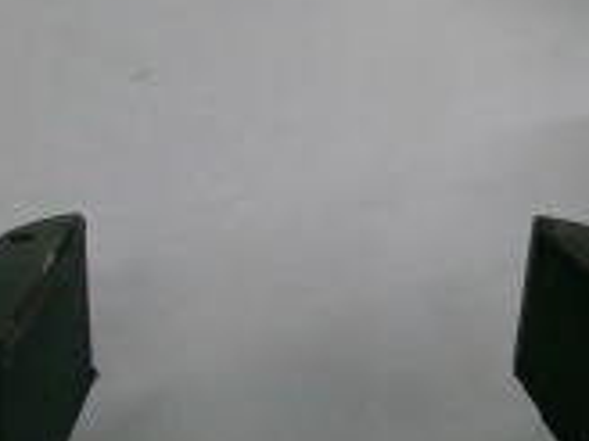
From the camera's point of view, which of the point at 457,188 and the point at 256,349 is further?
the point at 457,188

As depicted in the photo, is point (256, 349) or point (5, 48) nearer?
point (256, 349)

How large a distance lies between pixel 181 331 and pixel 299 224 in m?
0.03

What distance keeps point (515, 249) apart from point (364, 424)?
46 millimetres

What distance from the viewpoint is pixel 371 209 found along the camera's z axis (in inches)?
5.70

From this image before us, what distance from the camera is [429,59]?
0.17m

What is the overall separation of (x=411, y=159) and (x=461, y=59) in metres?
0.03

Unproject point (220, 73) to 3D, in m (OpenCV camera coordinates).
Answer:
(-0.015, -0.030, 0.160)

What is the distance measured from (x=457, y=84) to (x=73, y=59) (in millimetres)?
80

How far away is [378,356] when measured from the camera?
0.417 ft

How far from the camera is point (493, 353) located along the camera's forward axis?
0.13 m

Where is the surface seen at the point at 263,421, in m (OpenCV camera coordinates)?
(-0.005, 0.030, 0.118)

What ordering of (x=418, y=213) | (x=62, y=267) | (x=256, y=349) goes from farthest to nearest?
(x=418, y=213), (x=256, y=349), (x=62, y=267)

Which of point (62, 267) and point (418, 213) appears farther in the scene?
point (418, 213)

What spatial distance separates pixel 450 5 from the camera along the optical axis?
0.606ft

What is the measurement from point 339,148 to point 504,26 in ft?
0.19

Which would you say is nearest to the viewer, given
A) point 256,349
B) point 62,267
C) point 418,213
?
point 62,267

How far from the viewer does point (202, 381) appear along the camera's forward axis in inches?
4.71

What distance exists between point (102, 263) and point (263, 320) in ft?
0.10

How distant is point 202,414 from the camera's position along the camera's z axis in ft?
0.38

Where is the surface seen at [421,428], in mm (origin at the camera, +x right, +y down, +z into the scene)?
(19, 32, 121)

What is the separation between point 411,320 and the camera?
132 millimetres

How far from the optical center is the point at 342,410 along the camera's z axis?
0.395 ft
